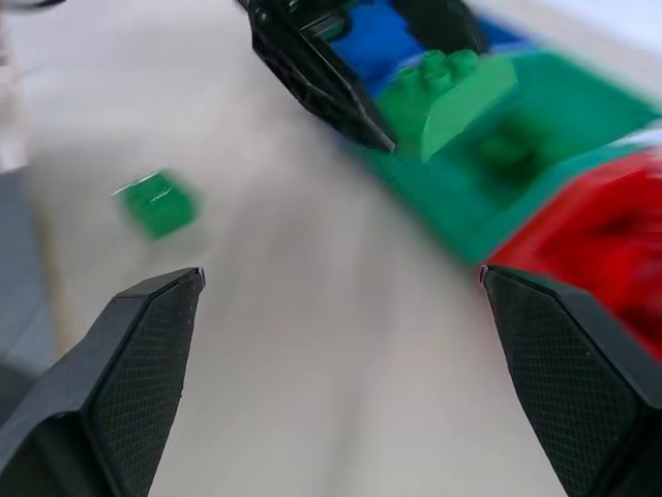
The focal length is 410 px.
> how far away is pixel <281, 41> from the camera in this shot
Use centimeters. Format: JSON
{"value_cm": 14.9}
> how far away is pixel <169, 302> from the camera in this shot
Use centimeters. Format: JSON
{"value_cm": 8.0}
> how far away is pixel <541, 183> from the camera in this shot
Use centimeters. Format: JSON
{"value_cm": 20.2}
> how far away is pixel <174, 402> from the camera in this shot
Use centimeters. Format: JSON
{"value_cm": 8.0}
